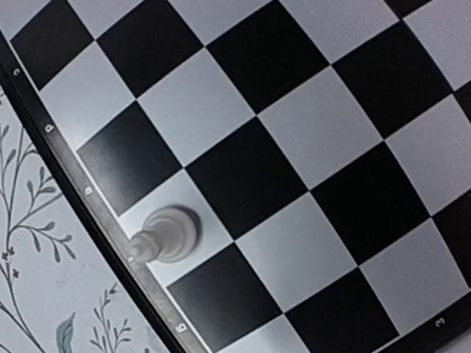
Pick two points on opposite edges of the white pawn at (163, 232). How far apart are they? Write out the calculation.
Real span ≈ 1.9 cm
Endpoints: (163, 208), (163, 262)
Apparent span = 262 − 208 = 54 px
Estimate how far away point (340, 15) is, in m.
0.128
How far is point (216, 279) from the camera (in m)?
0.150
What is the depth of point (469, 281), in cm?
13.3
